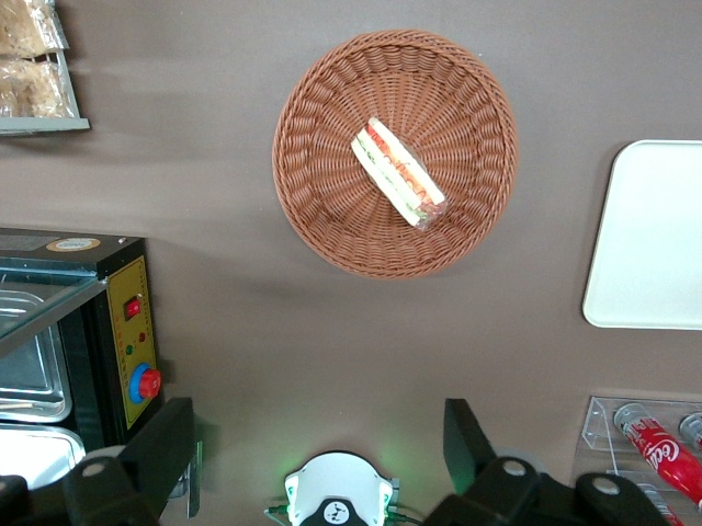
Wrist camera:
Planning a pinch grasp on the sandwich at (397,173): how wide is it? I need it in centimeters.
5.3

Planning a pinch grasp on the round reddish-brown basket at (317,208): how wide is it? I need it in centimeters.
29.2

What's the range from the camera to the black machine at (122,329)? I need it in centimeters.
55.5

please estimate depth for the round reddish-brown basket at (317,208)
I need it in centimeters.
57.1

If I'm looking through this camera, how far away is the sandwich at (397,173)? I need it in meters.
0.479

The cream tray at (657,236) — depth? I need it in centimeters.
58.5

